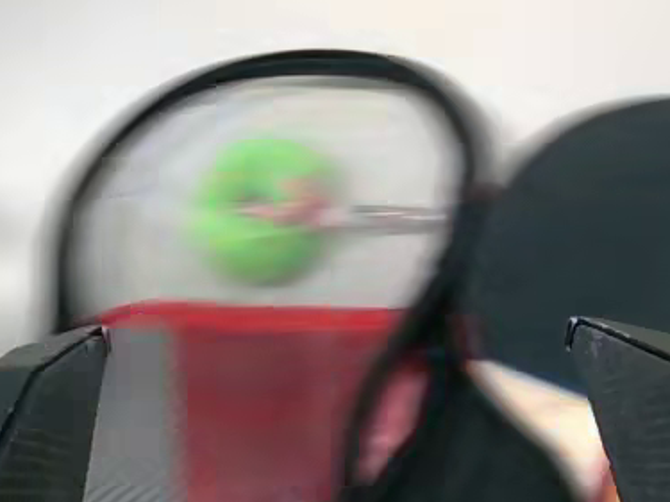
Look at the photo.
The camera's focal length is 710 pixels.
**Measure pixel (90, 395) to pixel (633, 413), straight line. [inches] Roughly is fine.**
3 inches.

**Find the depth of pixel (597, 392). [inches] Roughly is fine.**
4 inches.

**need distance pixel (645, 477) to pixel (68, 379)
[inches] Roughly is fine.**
3 inches.

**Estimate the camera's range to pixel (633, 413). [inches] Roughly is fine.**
4 inches.

